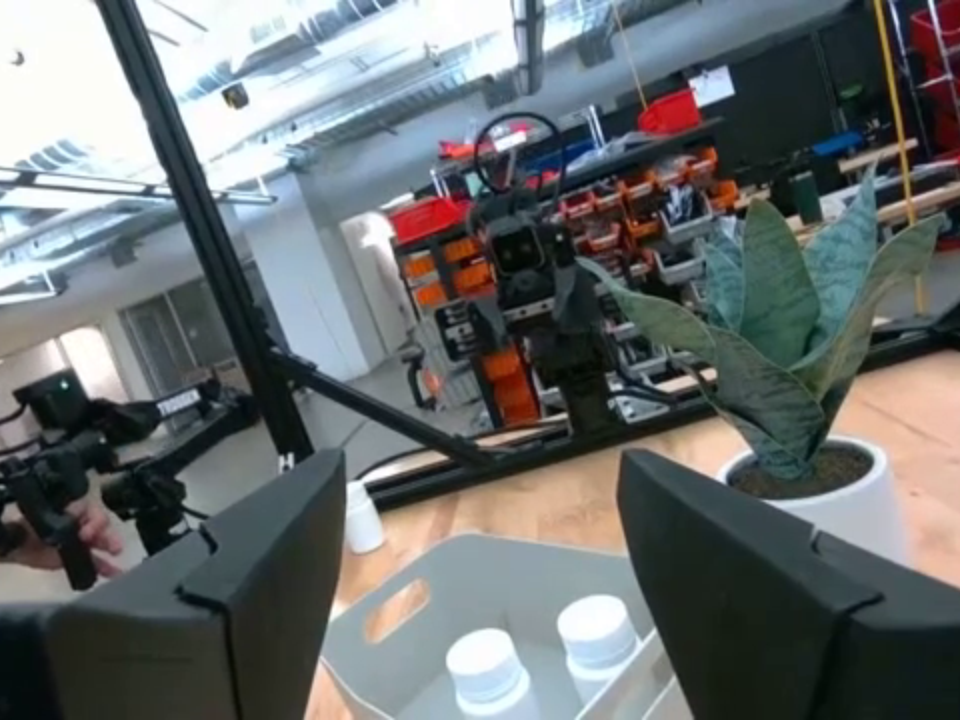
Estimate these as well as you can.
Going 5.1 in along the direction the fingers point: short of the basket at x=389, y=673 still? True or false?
true
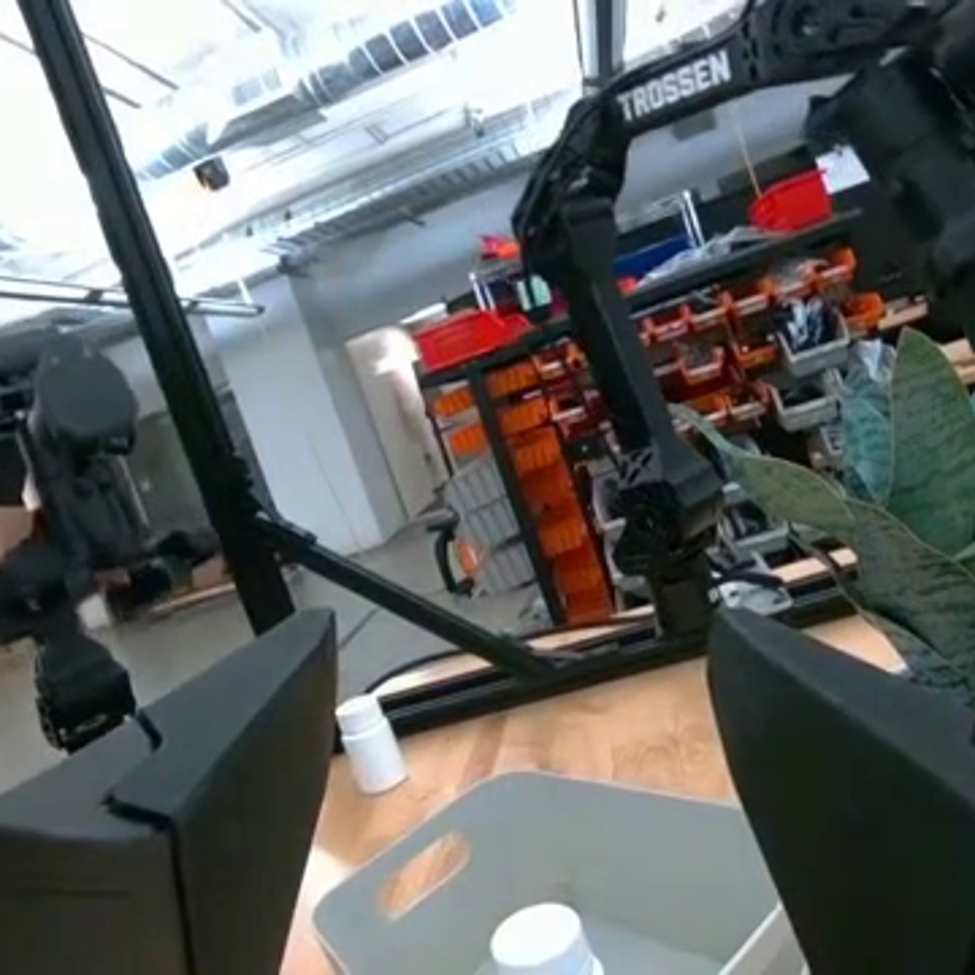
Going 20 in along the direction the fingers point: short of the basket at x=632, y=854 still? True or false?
false
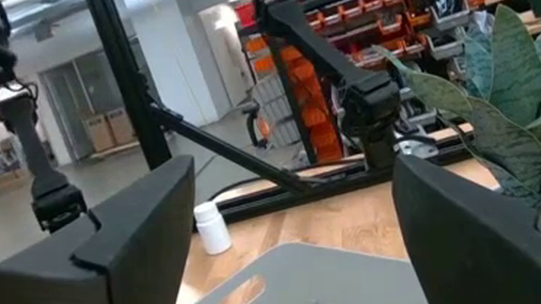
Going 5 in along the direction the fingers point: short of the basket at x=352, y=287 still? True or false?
true
